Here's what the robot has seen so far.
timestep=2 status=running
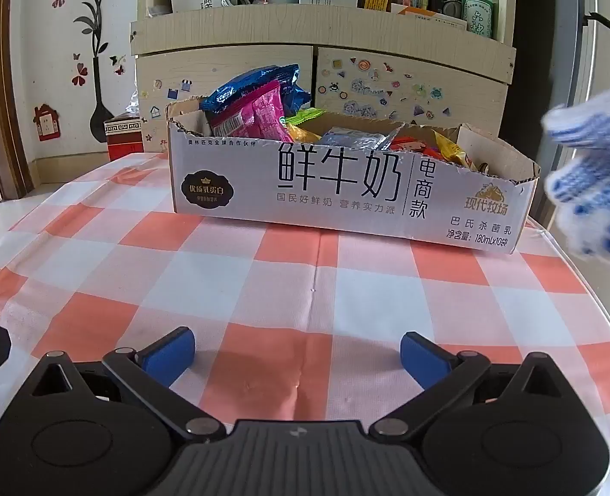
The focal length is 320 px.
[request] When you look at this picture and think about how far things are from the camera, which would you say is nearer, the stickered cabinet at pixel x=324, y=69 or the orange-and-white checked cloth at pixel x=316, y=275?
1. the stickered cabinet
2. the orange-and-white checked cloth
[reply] 2.
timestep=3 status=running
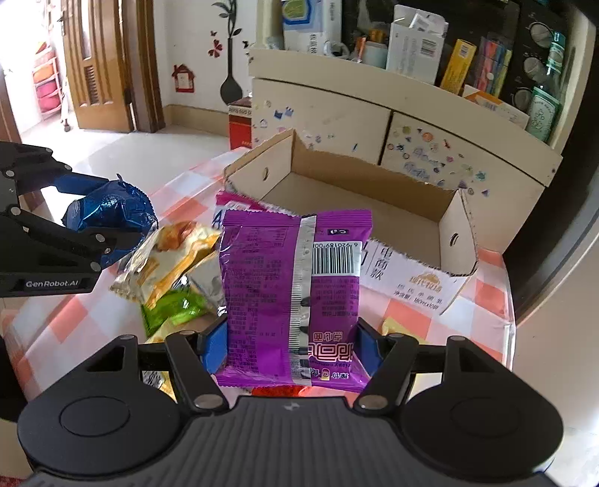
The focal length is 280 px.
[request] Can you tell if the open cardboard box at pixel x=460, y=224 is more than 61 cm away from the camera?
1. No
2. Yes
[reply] 1.
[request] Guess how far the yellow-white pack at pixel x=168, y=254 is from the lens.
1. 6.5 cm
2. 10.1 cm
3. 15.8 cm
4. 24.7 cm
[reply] 4.
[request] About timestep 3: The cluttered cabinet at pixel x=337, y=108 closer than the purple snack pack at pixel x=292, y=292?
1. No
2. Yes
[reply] 1.
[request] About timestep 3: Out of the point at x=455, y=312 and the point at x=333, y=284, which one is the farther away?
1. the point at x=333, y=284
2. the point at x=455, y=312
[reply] 2.
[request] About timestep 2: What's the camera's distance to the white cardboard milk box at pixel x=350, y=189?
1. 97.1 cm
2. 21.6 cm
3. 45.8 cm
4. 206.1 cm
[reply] 2.
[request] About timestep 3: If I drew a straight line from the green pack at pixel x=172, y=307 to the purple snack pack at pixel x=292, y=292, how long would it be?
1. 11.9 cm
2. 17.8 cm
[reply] 2.
